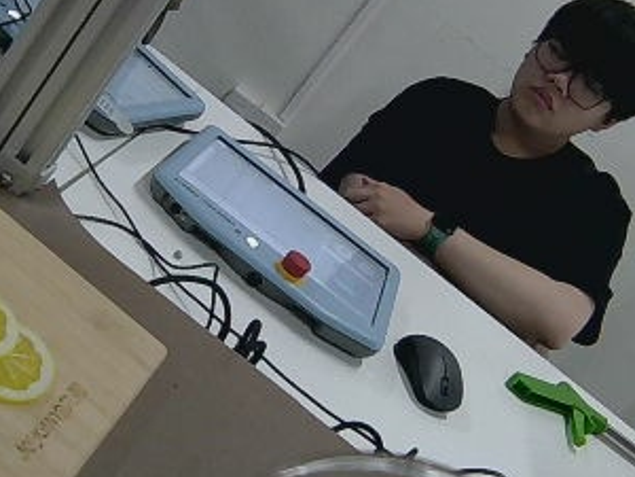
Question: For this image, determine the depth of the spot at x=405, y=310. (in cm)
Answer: 120.5 centimeters.

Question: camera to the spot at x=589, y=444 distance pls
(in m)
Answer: 1.268 meters.

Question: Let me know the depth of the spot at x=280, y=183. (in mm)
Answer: 1166 millimeters.

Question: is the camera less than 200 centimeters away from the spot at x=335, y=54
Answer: No.

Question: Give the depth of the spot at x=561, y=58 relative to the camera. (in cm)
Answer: 148.4 centimeters.

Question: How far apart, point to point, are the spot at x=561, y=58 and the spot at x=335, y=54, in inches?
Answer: 42.2 inches.

